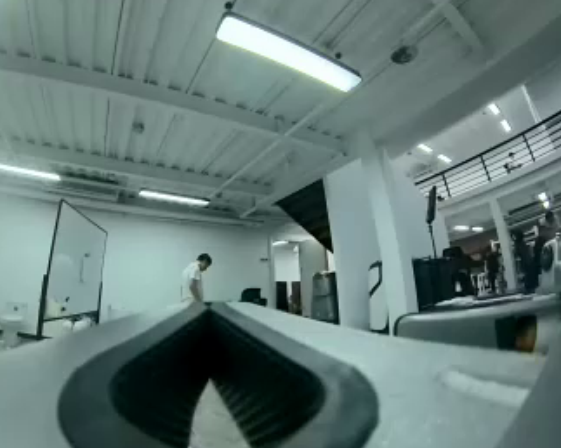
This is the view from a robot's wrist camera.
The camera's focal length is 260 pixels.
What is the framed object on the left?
It looks like a whiteboard on a dark-framed stand.
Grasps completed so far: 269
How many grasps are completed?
So far, 269 grasps have been completed.
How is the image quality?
The image is soft and slightly blurry, with a cool greenish tint.
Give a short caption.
A gripper's view of a bright indoor workspace with a person standing in the background.
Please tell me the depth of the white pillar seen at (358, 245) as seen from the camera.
about 3.53 m
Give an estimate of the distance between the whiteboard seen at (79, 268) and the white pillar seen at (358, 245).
about 3.17 m
